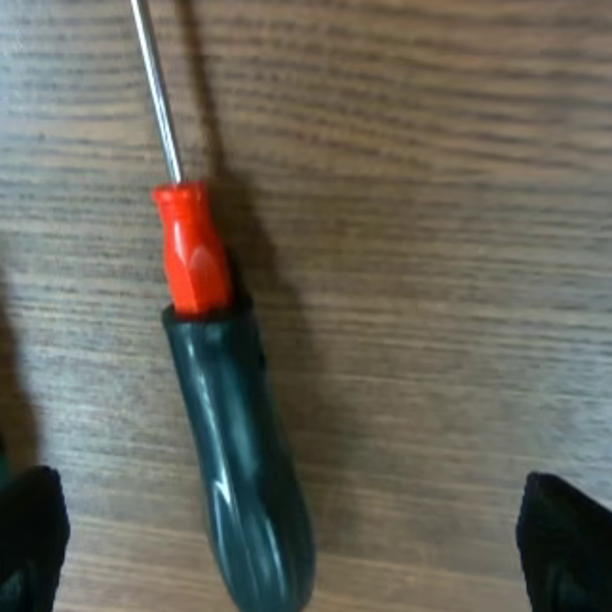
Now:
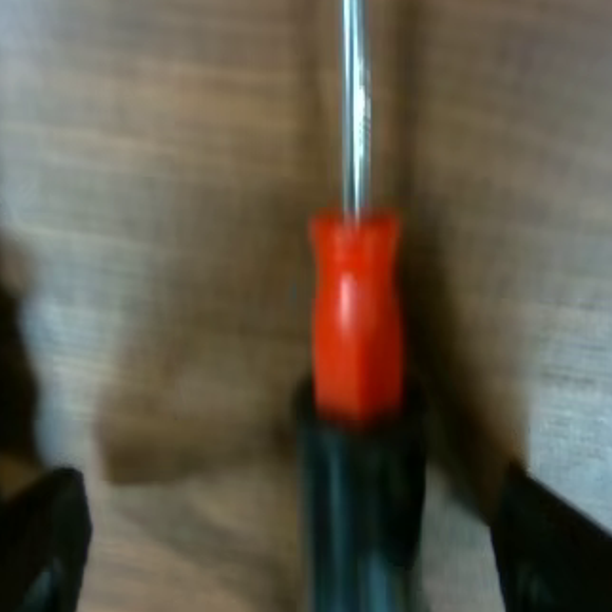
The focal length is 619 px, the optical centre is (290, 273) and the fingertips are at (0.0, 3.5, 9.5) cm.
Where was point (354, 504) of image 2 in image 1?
[211, 376]
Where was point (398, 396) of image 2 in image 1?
[225, 296]
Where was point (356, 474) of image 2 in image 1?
[208, 351]
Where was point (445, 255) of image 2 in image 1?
[257, 210]
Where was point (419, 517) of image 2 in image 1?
[262, 376]
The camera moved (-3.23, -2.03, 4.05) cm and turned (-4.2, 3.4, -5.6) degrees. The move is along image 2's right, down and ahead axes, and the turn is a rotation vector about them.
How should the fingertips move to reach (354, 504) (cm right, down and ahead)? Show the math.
In image 1: (211, 376)
Lens distortion: small
Without the rotation = (211, 376) rotated by (4.2, -3.4, 5.6) degrees = (167, 321)
Shift in x = 167 - 354 = -187 px
Pixels from centre = 167 - 290 = -123 px
Depth = (focal length * move right - pixels from centre * move ahead) / shift = (619 * (-3.23) - (-123) * 4.05) / (-187) = (-1999.37 - (-498.15)) / (-187) = -1501.22 / (-187) = 8.0 cm
Right of the camera = (x - centre x) * depth / focal length = (354 - 290) * 8.0 / 619 = 0.8 cm
Down from the camera = (y - centre y) * depth / focal length = (504 - 273) * 8.0 / 619 = 3.0 cm
From the fingertips = (right, down, depth) - fingertips = (0.8, 3.0, 8.0) - (0.0, 3.5, 9.5) = (0.8, -0.5, -1.5) cm
If I closed now, would that point be between the fingertips? maybe
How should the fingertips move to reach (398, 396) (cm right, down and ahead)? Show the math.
In image 1: (225, 296)
Lens distortion: small
Without the rotation = (225, 296) rotated by (4.2, -3.4, 5.6) degrees = (188, 242)
Shift in x = 188 - 398 = -210 px
Pixels from centre = 188 - 290 = -102 px
Depth = (focal length * move right - pixels from centre * move ahead) / shift = (619 * (-3.23) - (-102) * 4.05) / (-210) = (-1999.37 - (-413.1)) / (-210) = -1586.27 / (-210) = 7.6 cm
Right of the camera = (x - centre x) * depth / focal length = (398 - 290) * 7.6 / 619 = 1.3 cm
Down from the camera = (y - centre y) * depth / focal length = (396 - 273) * 7.6 / 619 = 1.5 cm
From the fingertips = (right, down, depth) - fingertips = (1.3, 1.5, 7.6) - (0.0, 3.5, 9.5) = (1.3, -2.0, -1.9) cm
If I closed now, would that point be between the fingertips? no
